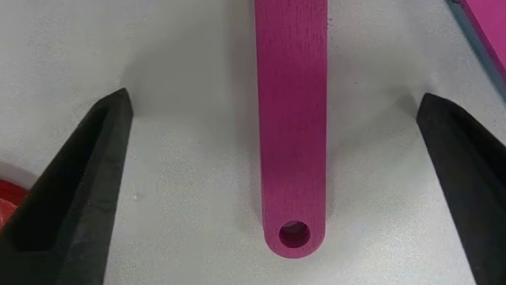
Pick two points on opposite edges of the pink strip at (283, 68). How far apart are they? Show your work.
Physical size ≈ 1.8 cm
Edges: (257, 68), (326, 68)
Size in the image = 326 - 257 = 69 px
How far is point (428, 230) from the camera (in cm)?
14.0
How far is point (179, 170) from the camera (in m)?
0.134
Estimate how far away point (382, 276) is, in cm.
14.6
